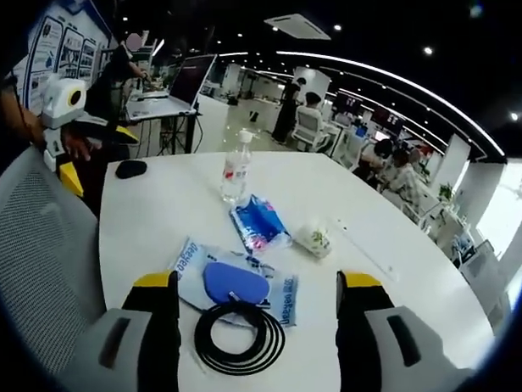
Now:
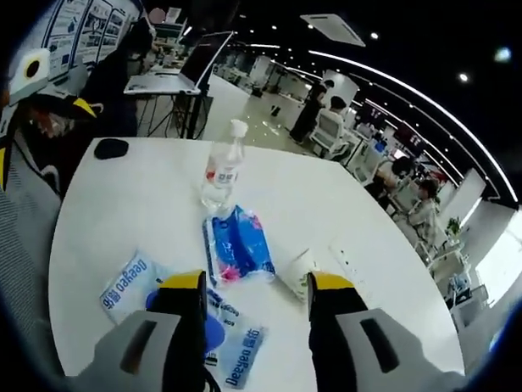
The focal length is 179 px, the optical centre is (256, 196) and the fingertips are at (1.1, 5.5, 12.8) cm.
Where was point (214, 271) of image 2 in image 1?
[248, 243]
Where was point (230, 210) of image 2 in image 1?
[247, 199]
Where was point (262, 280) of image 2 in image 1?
[283, 245]
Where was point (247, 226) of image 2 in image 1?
[263, 208]
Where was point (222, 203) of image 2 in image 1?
[238, 196]
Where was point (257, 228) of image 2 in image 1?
[270, 210]
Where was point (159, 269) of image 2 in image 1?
[208, 248]
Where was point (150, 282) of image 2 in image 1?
[203, 259]
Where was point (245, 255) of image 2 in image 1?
[268, 228]
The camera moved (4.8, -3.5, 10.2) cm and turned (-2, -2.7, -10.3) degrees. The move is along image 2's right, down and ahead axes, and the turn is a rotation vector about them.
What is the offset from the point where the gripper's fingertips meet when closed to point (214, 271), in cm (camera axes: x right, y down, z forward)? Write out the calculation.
In image 1: (248, 243)
Lens distortion: too large to triangulate
Depth ≈ 24.8 cm
Right of the camera ≈ -6.3 cm
Down from the camera ≈ 11.5 cm
From the fingertips = (right, down, depth) - fingertips = (-6.3, 11.5, 24.8) - (1.1, 5.5, 12.8) = (-7.4, 6.0, 12.0) cm
If I closed now, would that point be between the fingertips? no
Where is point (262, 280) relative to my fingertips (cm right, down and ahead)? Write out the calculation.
In image 1: (283, 245)
Lens distortion: too large to triangulate
Depth ≈ 27.6 cm
Right of the camera ≈ 1.0 cm
Down from the camera ≈ 14.2 cm
From the fingertips = (right, down, depth) - fingertips = (1.0, 14.2, 27.6) - (1.1, 5.5, 12.8) = (-0.1, 8.7, 14.8) cm
If I closed now, would that point be between the fingertips? no
